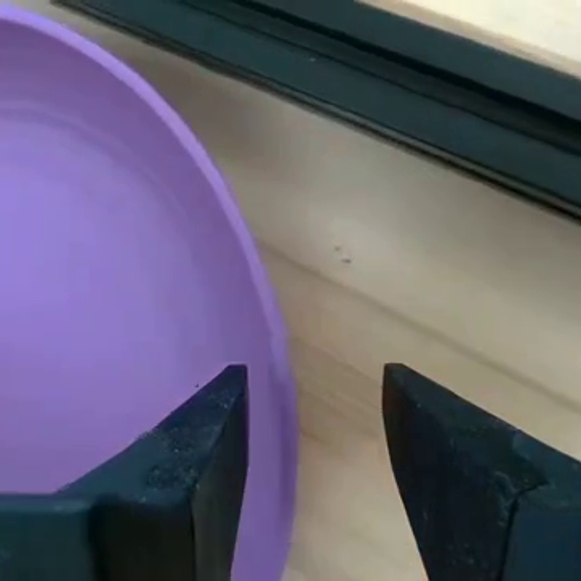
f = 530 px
- lateral and vertical fingertip move to the magenta plate seen at <15, 288>: 8 centimetres to the left, 0 centimetres up
- the magenta plate seen at <15, 288> camera range: 15 centimetres
